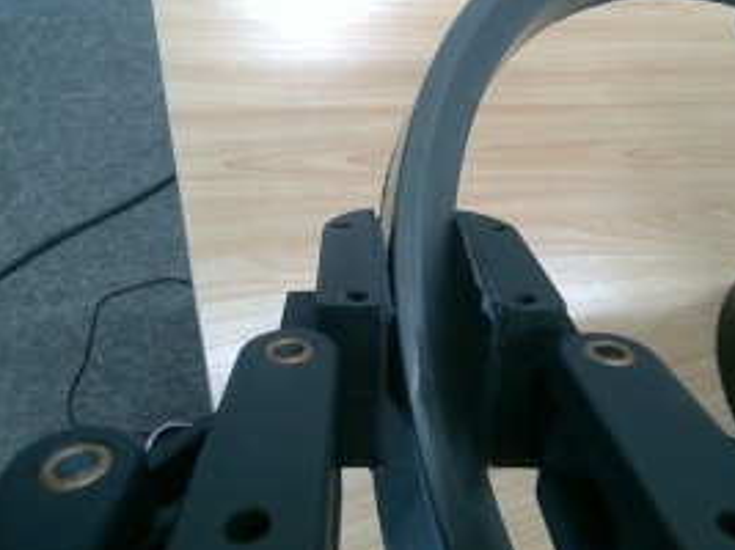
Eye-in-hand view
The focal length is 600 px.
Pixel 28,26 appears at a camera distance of 1.095 metres.
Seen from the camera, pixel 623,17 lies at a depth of 0.519 metres.
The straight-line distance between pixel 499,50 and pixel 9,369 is 0.923 metres.
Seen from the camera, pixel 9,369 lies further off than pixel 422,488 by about 0.769 metres.
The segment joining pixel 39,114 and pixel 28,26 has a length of 0.198 metres.
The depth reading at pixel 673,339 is 0.385 metres.
